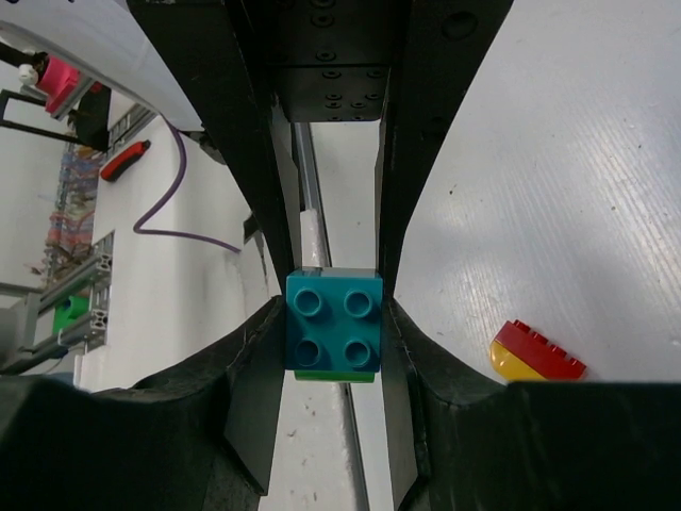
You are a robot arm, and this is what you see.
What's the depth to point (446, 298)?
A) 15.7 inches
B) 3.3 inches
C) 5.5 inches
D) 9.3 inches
A) 15.7 inches
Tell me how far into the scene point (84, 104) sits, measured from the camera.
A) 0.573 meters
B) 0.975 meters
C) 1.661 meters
C) 1.661 meters
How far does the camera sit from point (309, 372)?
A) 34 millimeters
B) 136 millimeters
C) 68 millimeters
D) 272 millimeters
B) 136 millimeters
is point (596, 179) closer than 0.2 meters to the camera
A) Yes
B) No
B) No
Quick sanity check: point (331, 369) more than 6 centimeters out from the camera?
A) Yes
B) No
A) Yes
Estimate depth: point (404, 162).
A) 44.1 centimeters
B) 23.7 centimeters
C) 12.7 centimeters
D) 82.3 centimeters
C) 12.7 centimeters
